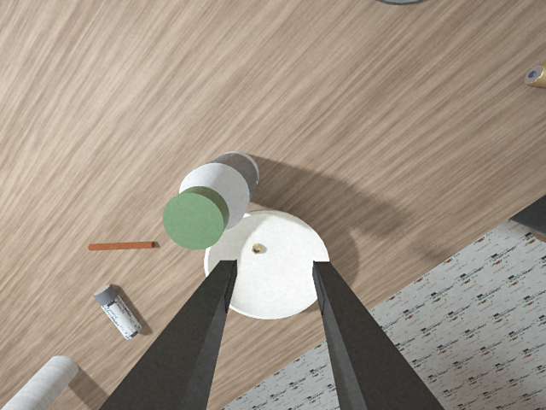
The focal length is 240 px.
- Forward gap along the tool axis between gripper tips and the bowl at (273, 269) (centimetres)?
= 11.8
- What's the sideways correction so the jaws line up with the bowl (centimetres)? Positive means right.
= -0.2
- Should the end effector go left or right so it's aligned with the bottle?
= left
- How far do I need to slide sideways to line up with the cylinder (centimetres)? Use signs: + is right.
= -26.9
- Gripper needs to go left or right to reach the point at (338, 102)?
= right
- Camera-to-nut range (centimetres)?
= 24.5
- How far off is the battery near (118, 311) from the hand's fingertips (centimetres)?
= 24.5
